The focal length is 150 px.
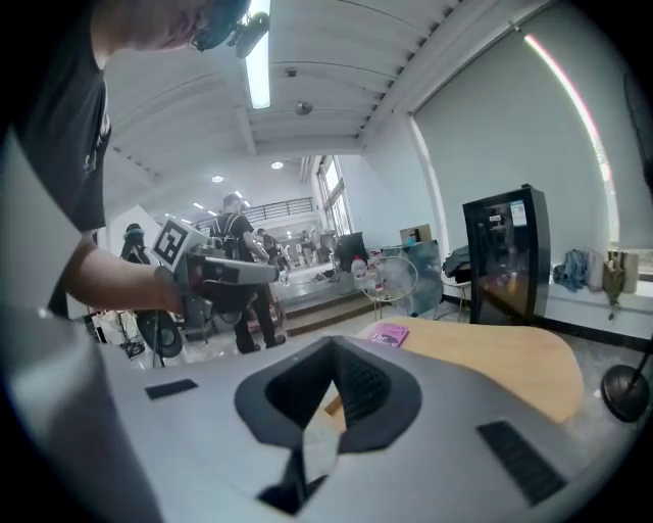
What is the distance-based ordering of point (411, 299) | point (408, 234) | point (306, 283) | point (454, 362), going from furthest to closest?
point (306, 283) → point (408, 234) → point (411, 299) → point (454, 362)

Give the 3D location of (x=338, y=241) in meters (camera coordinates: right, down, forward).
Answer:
(0.113, -0.343, 2.999)

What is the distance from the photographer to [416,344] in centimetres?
60.7

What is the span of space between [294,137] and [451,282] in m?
3.064

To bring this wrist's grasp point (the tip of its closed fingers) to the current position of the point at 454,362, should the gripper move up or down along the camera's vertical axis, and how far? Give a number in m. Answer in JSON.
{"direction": "down", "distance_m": 0.345}

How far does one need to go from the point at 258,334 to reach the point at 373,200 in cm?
306.3

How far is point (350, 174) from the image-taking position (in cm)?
349.1

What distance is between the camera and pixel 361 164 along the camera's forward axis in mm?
2893

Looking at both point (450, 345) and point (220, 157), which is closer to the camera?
point (450, 345)

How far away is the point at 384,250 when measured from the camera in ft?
6.446

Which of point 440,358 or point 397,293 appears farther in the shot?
point 397,293

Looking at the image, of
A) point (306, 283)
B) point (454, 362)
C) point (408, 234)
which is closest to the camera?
point (454, 362)

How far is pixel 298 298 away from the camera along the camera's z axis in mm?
2451

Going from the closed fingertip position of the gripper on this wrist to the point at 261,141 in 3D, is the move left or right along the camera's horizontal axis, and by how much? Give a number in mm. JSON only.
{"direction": "left", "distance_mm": 1171}

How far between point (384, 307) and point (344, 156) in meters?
3.635

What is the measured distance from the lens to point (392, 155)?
2.016 m

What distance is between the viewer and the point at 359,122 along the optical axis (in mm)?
2110

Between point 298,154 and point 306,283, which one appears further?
point 306,283

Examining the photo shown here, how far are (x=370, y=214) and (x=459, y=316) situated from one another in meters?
2.427

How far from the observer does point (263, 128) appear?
1.761 metres

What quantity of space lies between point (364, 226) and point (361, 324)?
2.327 m

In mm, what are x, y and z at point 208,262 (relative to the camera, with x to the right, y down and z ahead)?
(-159, 4, 165)

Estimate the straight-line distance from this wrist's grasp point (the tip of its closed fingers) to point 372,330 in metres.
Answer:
0.828

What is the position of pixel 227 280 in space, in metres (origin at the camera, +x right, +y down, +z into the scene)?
(-0.138, 0.028, 0.176)

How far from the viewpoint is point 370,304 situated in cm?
206.5

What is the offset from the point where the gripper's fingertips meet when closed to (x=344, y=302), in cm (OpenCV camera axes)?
(18.9, 62.4, 219.4)

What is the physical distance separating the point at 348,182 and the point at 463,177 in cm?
287.4
